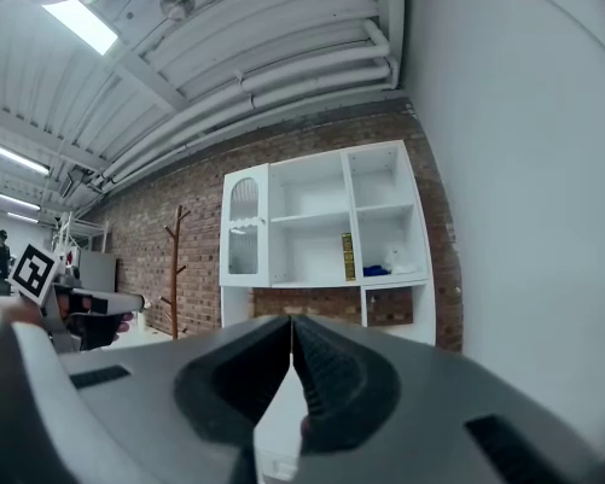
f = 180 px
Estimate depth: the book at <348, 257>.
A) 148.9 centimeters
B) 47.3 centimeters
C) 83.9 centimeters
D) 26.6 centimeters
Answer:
C
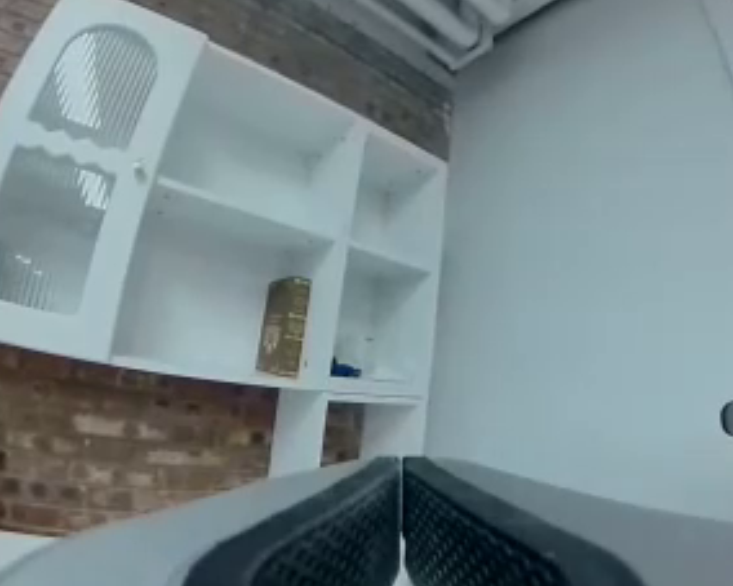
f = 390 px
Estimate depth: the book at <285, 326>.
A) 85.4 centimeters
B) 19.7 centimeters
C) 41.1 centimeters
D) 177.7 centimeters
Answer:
A
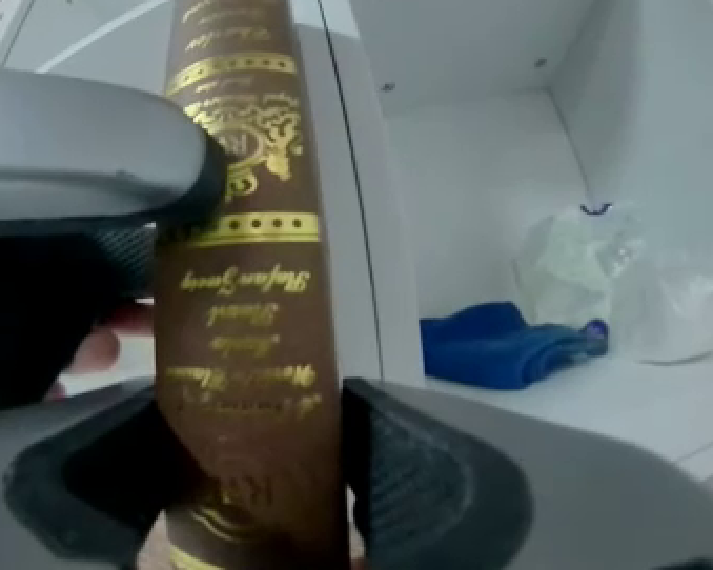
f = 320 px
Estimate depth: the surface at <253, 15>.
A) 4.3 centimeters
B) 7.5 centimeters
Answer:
B
